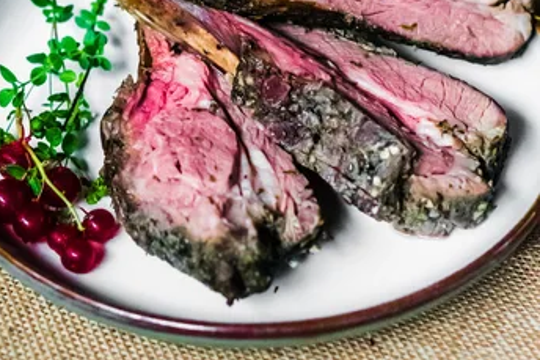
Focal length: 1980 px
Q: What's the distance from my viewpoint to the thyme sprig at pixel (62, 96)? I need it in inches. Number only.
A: 24.0
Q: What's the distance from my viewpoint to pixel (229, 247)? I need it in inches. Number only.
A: 21.5
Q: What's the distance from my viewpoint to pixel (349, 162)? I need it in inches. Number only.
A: 22.1
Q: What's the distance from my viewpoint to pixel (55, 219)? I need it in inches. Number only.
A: 22.8
